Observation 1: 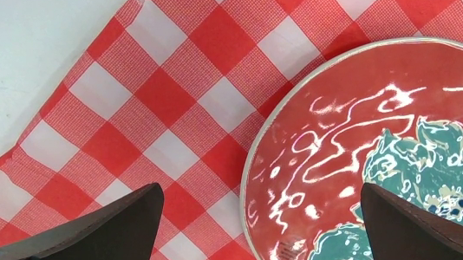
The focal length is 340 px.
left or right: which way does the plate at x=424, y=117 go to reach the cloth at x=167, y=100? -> Left.
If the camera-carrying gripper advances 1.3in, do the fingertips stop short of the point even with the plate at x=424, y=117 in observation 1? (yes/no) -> Yes.
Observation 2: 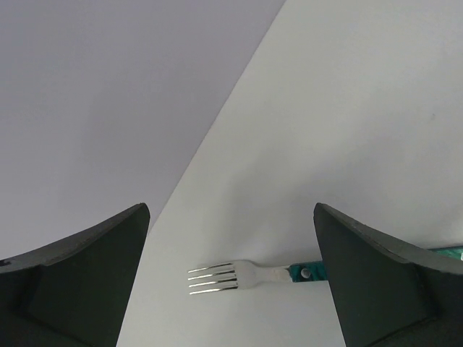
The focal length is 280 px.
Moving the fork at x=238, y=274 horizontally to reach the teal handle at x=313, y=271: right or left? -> Right.
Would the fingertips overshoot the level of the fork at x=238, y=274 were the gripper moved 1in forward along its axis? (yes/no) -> Yes.
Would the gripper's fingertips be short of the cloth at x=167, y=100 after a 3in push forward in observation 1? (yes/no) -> Yes.
